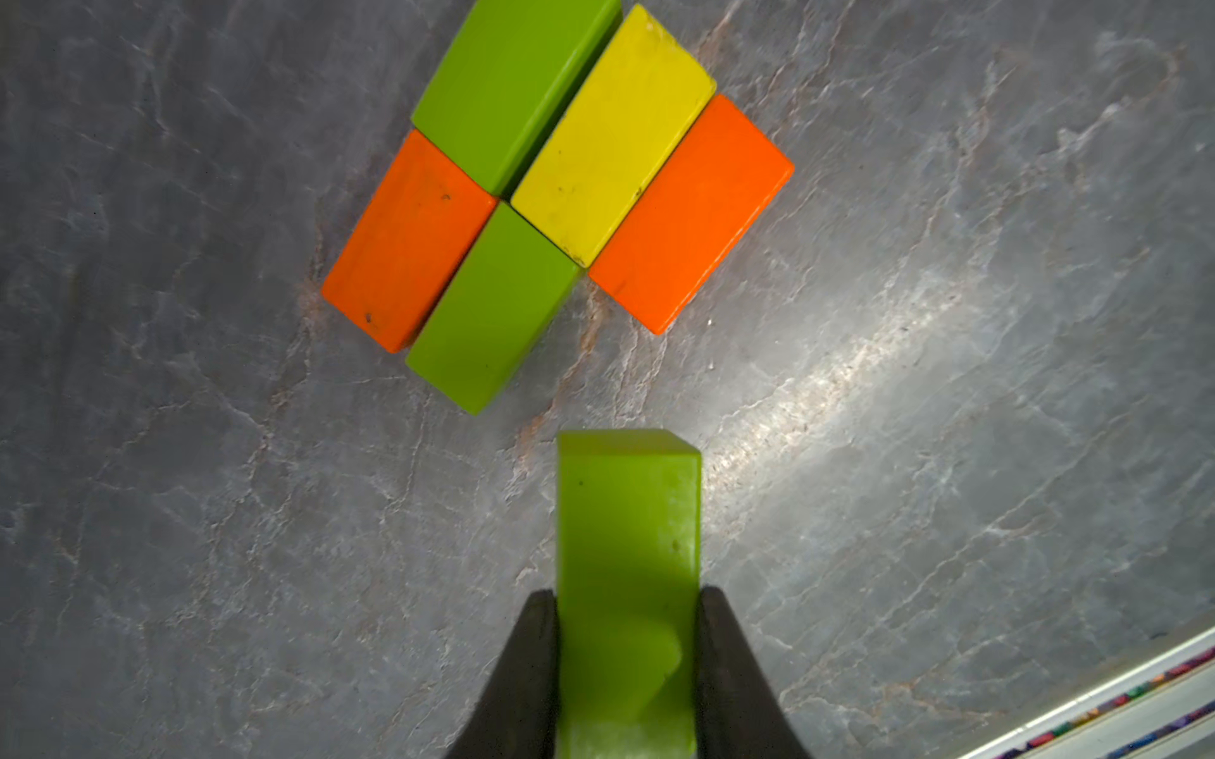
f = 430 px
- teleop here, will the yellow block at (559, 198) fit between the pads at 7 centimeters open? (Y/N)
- Y
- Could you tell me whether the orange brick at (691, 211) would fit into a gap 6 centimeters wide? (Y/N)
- Y
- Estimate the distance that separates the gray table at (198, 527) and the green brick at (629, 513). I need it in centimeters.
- About 24.3 centimeters
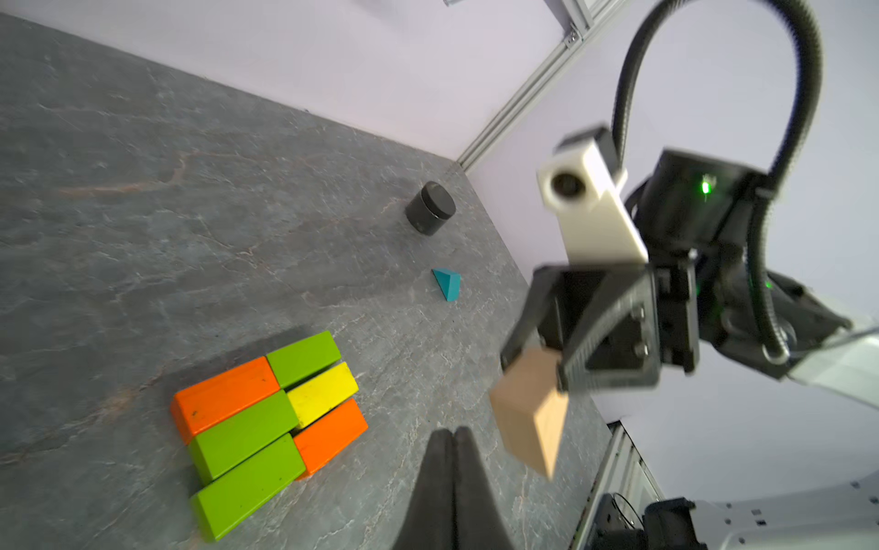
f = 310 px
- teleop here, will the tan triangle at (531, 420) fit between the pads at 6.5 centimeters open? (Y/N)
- Y
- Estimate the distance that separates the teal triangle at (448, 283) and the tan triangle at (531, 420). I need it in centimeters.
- About 36.7 centimeters
